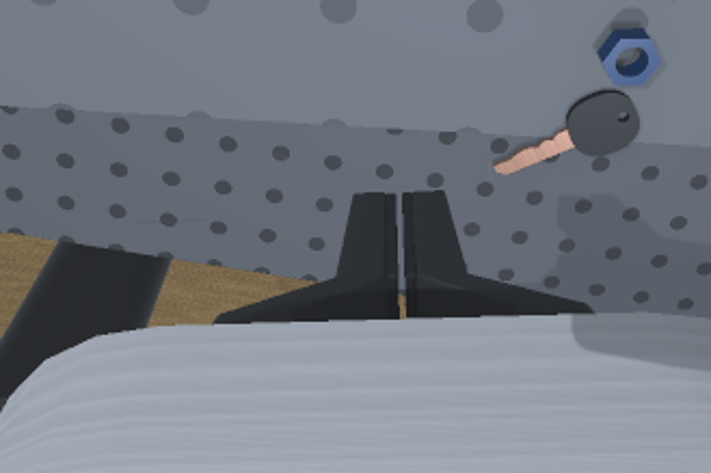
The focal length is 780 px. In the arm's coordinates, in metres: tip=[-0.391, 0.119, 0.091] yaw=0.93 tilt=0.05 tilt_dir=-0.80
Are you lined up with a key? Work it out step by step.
Key: pixel (584, 130)
Spot straight below the gripper: (395, 3)
Error right in the image ≈ 0.063 m
Error up in the image ≈ -0.046 m
Image right, in the arm's axes = (cos(yaw), sin(yaw)) = (cos(0.93), sin(0.93)) = (0.598, 0.802)
Image up, in the arm's axes = (-sin(yaw), cos(yaw)) = (-0.802, 0.598)
Move = error right · image right + error up · image up = 0.063 · (0.598, 0.802) + (-0.046) · (-0.802, 0.598) = (0.075, 0.023) m
Goal = tip + move = (-0.391, 0.119) + (0.075, 0.023) = (-0.316, 0.142) m
Distance to move = √(0.075² + 0.023²) = 0.078 m
Lined up (within 0.02 m)? 0.078 ≥ 0.02, so no
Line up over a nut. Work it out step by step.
Nut: pixel (634, 70)
Spot straight below the gripper: (395, 3)
Error right in the image ≈ 0.077 m
Error up in the image ≈ -0.024 m
Image right, in the arm's axes = (cos(yaw), sin(yaw)) = (cos(0.93), sin(0.93)) = (0.598, 0.802)
Image up, in the arm's axes = (-sin(yaw), cos(yaw)) = (-0.802, 0.598)
Move = error right · image right + error up · image up = 0.077 · (0.598, 0.802) + (-0.024) · (-0.802, 0.598) = (0.065, 0.047) m
Goal = tip + move = (-0.391, 0.119) + (0.065, 0.047) = (-0.326, 0.166) m
Distance to move = √(0.065² + 0.047²) = 0.080 m
Already lined up (within 0.02 m)? 0.080 ≥ 0.02, so no
